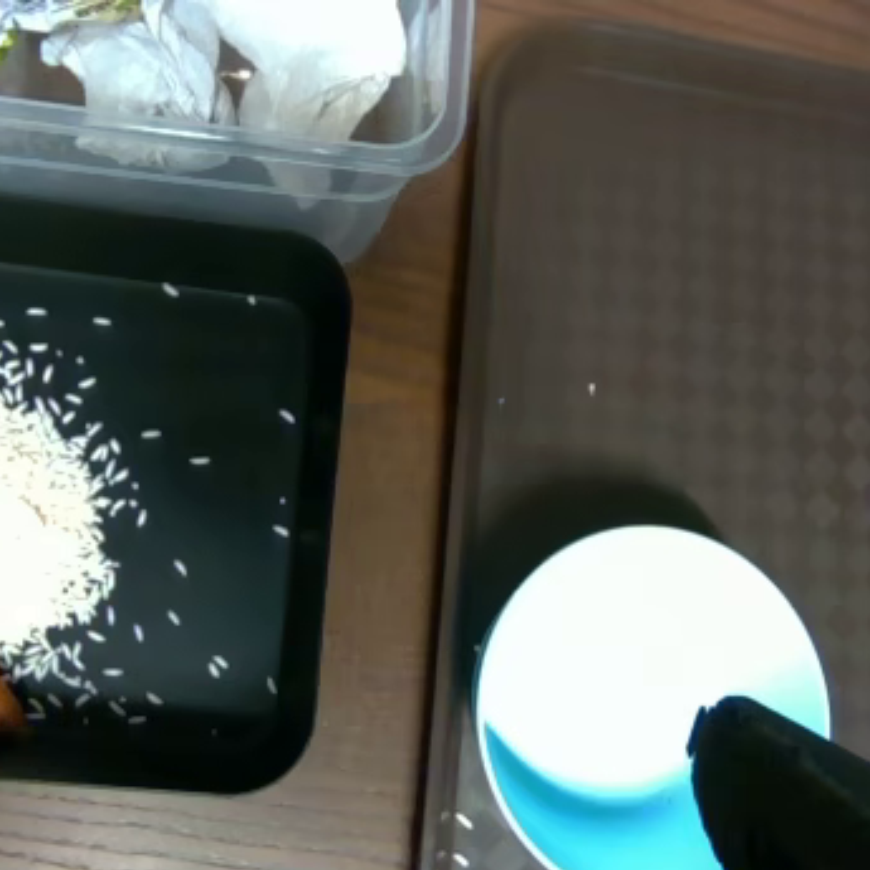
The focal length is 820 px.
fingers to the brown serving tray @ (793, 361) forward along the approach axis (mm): 256
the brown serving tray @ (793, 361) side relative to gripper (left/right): right
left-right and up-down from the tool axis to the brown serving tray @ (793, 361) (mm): 197 to the right, 43 down
